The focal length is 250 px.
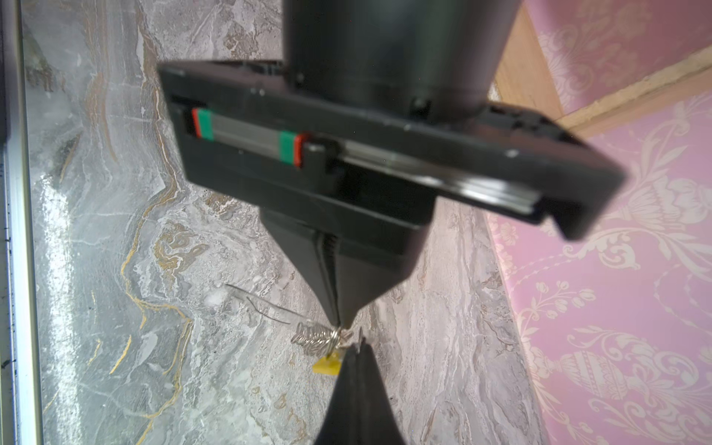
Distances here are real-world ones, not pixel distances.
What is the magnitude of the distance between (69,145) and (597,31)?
30.24 inches

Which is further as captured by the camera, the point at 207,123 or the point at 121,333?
the point at 121,333

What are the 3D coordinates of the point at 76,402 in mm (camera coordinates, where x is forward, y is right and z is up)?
(220, -248, -153)

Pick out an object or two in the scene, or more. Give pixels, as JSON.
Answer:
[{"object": "thin silver key blade", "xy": [361, 340]}]

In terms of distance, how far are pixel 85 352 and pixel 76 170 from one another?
6.50 inches

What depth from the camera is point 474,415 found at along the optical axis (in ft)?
1.477

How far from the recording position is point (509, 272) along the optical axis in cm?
59.6

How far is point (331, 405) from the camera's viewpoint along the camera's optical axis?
0.218 ft

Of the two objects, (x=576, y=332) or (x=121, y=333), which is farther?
(x=576, y=332)

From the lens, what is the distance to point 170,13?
33.1cm

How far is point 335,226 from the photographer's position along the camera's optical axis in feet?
0.198

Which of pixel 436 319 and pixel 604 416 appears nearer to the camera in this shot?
pixel 436 319

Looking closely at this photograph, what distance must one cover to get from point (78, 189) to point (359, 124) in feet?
1.132

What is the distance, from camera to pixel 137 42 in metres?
0.304

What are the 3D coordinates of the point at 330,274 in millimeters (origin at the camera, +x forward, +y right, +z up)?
(81, -9, -18)

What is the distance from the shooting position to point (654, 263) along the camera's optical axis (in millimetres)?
407

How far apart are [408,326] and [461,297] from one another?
0.148 m

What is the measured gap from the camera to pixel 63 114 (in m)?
0.256
